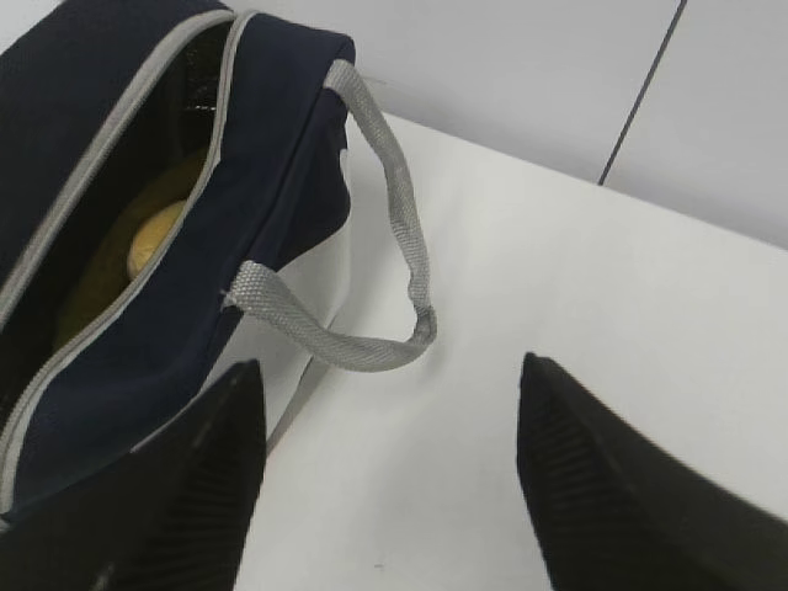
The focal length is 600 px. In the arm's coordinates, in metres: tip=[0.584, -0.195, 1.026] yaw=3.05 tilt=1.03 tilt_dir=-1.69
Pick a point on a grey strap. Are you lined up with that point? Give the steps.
Grey strap: at (261, 294)
Where the gripper would land if lowered vertically: (365, 585)
Offset right in the image ≈ -0.043 m
Offset up in the image ≈ 0.075 m
Image right, in the arm's axes = (cos(yaw), sin(yaw)) = (cos(3.05), sin(3.05)) = (-0.996, 0.091)
Image up, in the arm's axes = (-sin(yaw), cos(yaw)) = (-0.091, -0.996)
Move = offset right · image right + offset up · image up = -0.043 · (-0.996, 0.091) + 0.075 · (-0.091, -0.996) = (0.036, -0.079) m
New position = tip + move = (0.584, -0.195) + (0.036, -0.079) = (0.620, -0.274) m
Distance to move = √(0.036² + (-0.079)²) = 0.087 m
Lined up (within 0.02 m)? 0.087 ≥ 0.02, so no
